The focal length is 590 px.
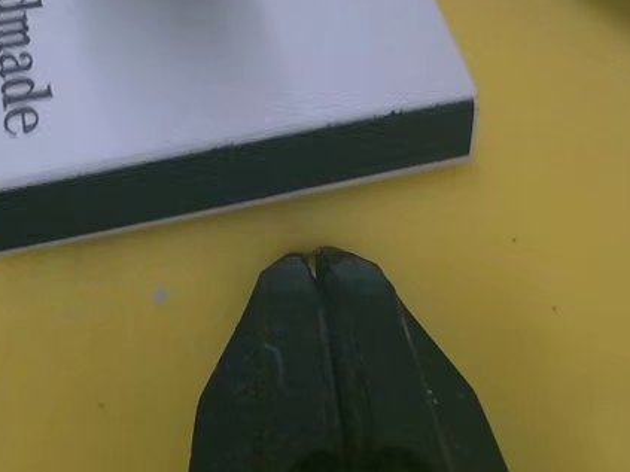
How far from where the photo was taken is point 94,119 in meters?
0.090

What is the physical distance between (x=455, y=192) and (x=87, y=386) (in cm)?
7.1

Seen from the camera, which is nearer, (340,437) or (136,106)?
(340,437)

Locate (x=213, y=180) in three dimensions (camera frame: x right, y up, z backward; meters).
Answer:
(-0.017, 0.009, -0.094)

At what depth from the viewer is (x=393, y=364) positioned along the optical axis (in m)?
0.069

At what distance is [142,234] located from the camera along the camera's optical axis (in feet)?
0.320

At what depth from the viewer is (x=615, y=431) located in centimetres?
9.6

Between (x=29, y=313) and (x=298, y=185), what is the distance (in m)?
0.049

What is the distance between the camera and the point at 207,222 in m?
0.100

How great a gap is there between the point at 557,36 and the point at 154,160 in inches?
3.52

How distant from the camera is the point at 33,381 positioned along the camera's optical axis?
8.7cm

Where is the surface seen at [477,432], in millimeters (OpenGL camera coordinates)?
(17, -21, -64)

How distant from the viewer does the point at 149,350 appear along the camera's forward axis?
91mm

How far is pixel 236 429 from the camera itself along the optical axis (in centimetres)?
6.3

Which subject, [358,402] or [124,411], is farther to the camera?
[124,411]

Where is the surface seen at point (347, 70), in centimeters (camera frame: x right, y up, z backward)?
(0.6, 2.9, -10.0)

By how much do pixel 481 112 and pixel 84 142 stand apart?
0.243 feet

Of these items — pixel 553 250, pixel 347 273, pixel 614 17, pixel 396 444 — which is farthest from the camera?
pixel 614 17

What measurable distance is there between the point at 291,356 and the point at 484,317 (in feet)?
0.140

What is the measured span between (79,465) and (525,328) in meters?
0.073

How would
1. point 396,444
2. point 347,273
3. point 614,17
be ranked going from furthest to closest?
point 614,17 → point 347,273 → point 396,444

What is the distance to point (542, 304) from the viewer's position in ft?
0.334
